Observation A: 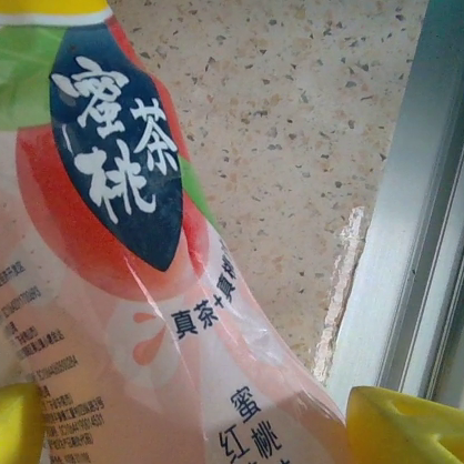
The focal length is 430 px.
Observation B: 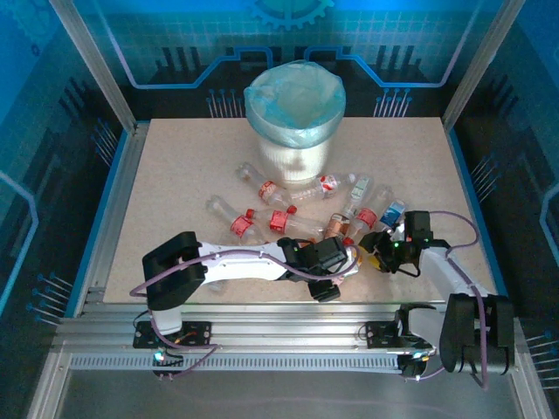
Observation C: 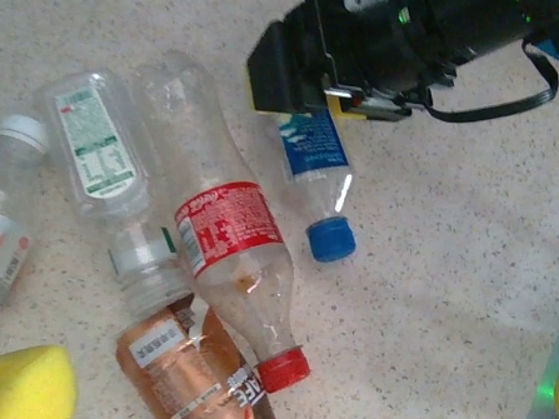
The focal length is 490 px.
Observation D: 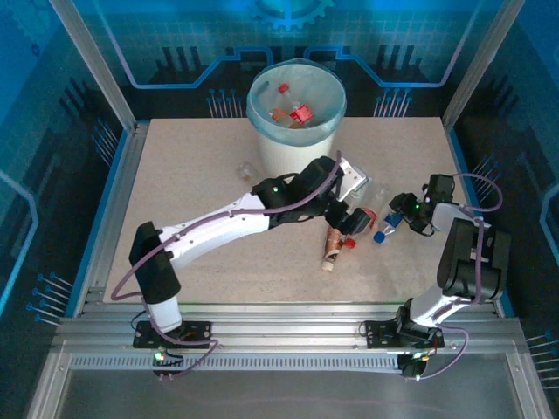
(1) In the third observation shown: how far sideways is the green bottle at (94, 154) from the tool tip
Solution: Left: 13.8 cm.
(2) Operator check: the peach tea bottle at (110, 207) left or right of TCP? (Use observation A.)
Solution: Left.
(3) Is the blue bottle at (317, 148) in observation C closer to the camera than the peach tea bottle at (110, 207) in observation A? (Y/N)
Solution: N.
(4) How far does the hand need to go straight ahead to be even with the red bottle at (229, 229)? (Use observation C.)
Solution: About 18.6 cm.
